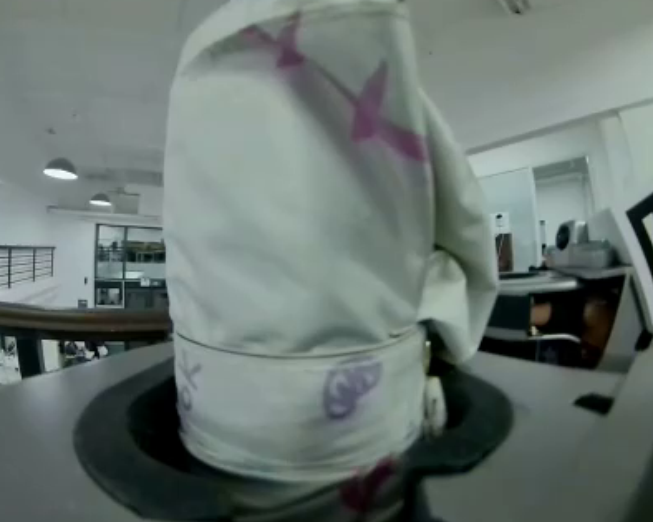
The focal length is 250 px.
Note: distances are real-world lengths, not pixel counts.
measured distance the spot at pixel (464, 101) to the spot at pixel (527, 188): 6.7 ft.
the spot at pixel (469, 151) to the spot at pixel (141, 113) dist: 15.9 ft.
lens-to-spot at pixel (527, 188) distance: 11.4 ft.
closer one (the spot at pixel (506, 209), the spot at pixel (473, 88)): The spot at pixel (473, 88).
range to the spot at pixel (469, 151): 8.4 ft.
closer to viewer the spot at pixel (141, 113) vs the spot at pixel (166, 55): The spot at pixel (166, 55).
